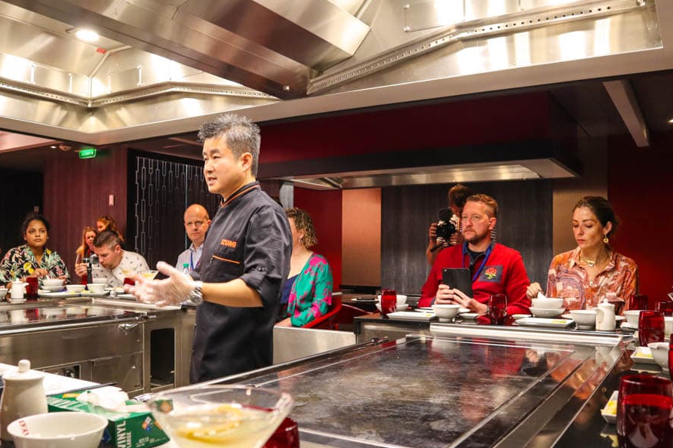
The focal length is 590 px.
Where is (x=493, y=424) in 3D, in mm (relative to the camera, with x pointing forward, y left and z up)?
(1263, -330, -425)

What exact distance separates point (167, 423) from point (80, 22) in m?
3.11

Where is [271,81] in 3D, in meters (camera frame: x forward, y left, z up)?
(4.55, 0.50, 1.08)

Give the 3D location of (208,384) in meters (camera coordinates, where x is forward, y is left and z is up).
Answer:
(1.40, 0.31, -0.39)

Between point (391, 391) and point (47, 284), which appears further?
point (47, 284)

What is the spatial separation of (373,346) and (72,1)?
7.35 ft

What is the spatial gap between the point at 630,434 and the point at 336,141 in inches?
205

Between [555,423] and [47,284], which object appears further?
[47,284]

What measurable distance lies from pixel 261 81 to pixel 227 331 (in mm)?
2594

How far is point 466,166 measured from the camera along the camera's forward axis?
557cm

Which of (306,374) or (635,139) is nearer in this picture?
(306,374)

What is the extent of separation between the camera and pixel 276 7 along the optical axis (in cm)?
346

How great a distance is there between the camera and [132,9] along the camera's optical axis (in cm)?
318

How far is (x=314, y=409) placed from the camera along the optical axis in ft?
4.49

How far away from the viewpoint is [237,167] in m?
2.50

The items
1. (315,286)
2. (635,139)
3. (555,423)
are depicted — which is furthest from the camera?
(635,139)

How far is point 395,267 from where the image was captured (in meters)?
8.20

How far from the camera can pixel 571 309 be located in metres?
3.75

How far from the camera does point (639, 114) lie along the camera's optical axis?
21.2ft

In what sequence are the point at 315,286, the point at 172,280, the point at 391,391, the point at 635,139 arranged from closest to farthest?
the point at 391,391
the point at 172,280
the point at 315,286
the point at 635,139

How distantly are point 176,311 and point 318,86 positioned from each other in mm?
2080

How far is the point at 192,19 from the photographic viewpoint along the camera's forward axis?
341 cm

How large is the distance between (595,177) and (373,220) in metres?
2.99
